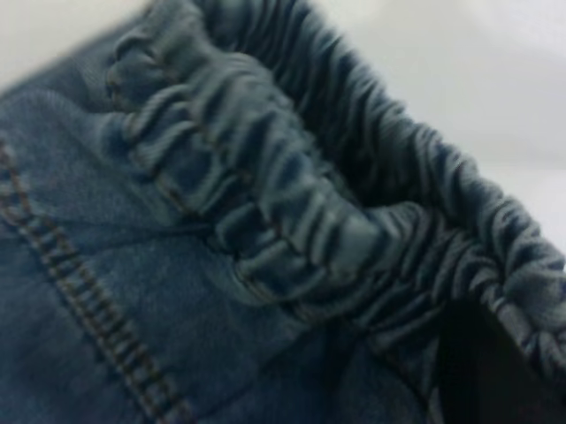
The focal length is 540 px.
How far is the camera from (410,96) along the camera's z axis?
28.1 centimetres

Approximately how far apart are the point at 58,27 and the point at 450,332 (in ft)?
0.703

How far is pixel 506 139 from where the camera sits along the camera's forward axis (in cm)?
28.8

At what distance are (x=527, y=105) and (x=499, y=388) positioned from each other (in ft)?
0.810

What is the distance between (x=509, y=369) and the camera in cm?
9.7

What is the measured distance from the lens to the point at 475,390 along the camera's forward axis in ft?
0.308

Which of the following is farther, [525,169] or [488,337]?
[525,169]

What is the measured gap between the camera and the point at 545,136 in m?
0.296

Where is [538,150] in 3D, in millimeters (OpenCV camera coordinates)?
(132, -36, 291)

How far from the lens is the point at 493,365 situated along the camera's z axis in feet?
0.322

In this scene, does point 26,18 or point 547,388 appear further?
point 26,18

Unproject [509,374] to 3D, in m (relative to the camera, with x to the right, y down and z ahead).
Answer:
(0.038, 0.027, 0.095)

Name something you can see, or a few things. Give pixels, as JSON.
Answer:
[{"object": "gathered waistband", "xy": [292, 221]}]

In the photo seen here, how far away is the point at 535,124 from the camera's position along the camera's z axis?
0.974ft

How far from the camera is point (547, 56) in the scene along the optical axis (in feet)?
1.043

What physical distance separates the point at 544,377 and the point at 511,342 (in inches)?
0.42
